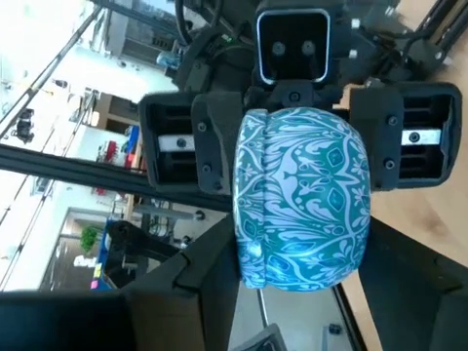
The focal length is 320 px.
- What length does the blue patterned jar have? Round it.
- about 6 cm
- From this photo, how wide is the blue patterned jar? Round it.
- about 4 cm
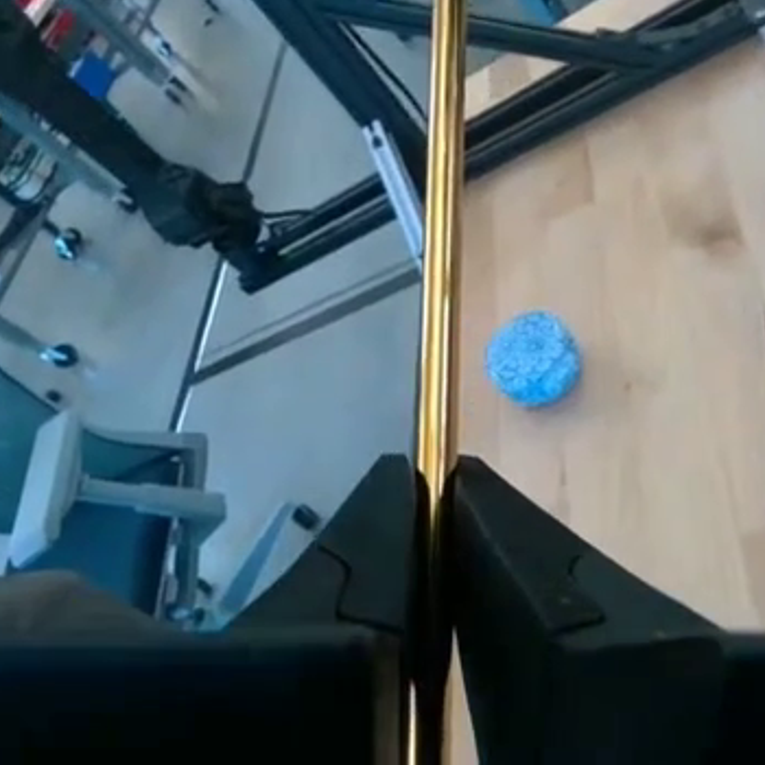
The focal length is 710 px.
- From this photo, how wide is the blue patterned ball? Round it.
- about 6 cm
